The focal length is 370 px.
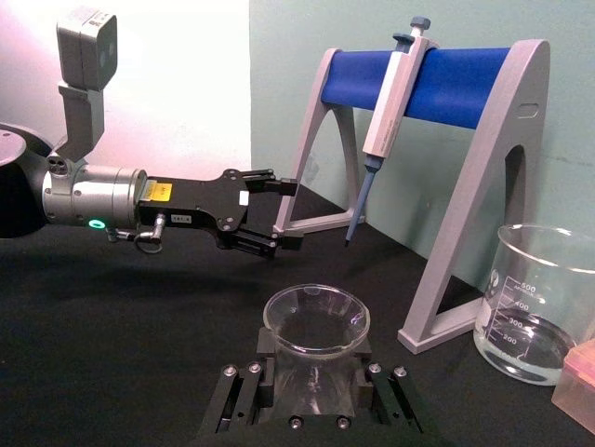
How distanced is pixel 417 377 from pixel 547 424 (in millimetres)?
97

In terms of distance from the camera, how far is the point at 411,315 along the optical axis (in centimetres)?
34.7

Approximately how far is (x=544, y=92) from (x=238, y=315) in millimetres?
342

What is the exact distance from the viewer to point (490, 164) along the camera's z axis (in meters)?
0.295

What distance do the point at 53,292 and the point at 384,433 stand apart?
427 millimetres

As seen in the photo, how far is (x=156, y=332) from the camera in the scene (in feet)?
1.156

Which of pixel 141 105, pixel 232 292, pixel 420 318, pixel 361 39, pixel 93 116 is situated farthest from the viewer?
pixel 141 105

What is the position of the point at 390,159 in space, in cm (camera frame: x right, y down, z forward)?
(14.8, -9.9, 56.5)

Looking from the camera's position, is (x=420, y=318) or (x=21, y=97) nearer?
(x=420, y=318)

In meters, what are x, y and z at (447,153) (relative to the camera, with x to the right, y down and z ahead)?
(0.197, -0.091, 0.472)

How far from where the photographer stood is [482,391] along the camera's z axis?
1.000ft

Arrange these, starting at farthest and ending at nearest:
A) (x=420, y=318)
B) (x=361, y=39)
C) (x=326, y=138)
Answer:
(x=326, y=138), (x=361, y=39), (x=420, y=318)

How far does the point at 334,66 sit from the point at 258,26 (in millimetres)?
497

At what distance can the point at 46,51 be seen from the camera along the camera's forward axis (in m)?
0.830

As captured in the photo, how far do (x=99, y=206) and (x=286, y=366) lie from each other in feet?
0.804

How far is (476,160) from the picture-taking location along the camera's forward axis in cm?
30.0

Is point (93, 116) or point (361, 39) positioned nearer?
point (93, 116)

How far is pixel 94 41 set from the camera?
0.222 m

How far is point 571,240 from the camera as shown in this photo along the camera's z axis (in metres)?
0.330

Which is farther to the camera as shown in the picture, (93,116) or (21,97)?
(21,97)

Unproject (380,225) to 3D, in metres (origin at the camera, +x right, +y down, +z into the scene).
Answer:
(0.141, 0.004, 0.607)

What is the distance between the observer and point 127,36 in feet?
2.840

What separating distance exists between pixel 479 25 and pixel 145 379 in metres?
0.491
